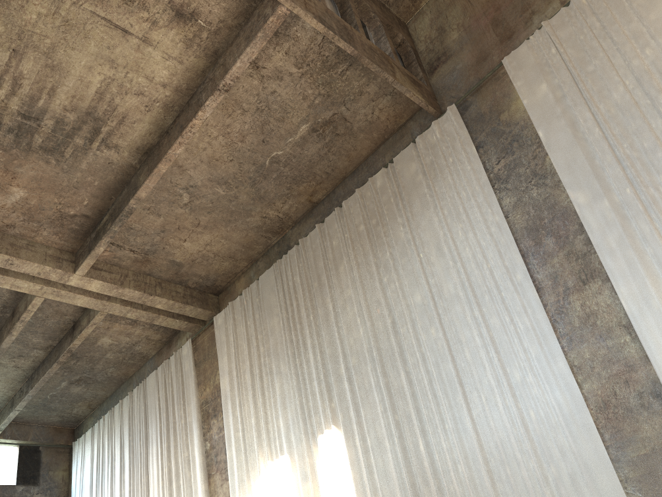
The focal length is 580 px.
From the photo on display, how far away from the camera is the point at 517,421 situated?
299 inches

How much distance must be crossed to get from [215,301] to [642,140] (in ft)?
33.6

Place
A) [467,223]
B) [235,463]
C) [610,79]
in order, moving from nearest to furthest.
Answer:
[610,79] → [467,223] → [235,463]

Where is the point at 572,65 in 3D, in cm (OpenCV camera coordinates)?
(351, -262, 884)

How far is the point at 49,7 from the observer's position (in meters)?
8.64

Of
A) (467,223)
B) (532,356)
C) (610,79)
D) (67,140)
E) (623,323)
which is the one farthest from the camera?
(67,140)

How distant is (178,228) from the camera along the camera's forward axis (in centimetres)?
1261

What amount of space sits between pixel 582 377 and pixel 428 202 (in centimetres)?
405

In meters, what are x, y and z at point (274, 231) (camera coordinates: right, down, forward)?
(-1.28, -0.38, 13.29)

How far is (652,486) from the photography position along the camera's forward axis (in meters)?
6.33

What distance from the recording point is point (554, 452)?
709cm

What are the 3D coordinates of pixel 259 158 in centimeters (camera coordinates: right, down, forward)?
(-138, -171, 1153)

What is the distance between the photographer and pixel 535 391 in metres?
7.59

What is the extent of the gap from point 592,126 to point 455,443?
4819 mm

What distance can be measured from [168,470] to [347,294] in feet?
22.8

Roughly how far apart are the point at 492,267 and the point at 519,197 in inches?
45.6

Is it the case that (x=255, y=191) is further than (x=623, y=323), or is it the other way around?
(x=255, y=191)

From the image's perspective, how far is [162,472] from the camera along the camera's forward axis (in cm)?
1403

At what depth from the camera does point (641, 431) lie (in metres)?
6.62

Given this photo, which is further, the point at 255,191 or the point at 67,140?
the point at 255,191

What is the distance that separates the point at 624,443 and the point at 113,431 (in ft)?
47.9

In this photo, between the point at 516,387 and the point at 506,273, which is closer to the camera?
the point at 516,387

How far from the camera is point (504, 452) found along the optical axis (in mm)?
7558
